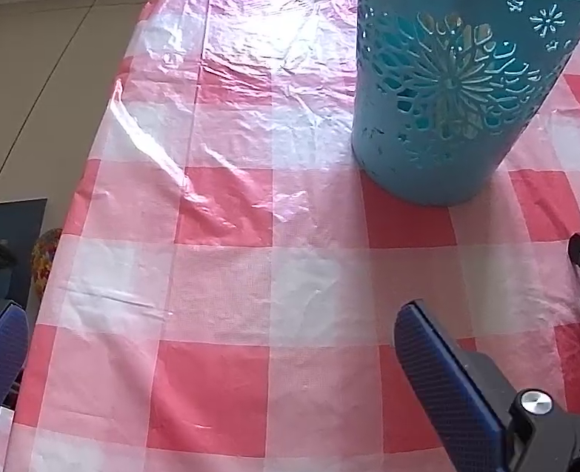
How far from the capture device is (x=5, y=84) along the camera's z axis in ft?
3.047

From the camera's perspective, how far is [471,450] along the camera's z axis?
0.258ft

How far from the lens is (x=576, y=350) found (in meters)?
0.227

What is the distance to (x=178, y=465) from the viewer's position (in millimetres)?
188

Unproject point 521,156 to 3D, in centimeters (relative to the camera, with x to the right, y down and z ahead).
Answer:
(17.3, -5.2, 30.2)

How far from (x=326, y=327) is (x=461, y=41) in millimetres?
150

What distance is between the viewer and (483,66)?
17.4 cm

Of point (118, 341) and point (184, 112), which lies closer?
point (118, 341)

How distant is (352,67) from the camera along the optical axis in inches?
13.32

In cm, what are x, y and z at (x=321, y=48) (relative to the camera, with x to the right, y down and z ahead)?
(2.9, -15.0, 34.8)

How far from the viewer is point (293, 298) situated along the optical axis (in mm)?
240

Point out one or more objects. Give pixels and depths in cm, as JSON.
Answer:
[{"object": "blue perforated basket", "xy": [457, 81], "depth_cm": 18.7}, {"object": "table", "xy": [212, 273], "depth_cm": 24.4}]

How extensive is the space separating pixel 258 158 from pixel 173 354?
13.4 cm

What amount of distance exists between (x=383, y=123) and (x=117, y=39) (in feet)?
3.340

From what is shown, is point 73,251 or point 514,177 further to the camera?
point 514,177

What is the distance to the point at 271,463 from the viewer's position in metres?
0.194

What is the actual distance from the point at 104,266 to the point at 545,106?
356 mm
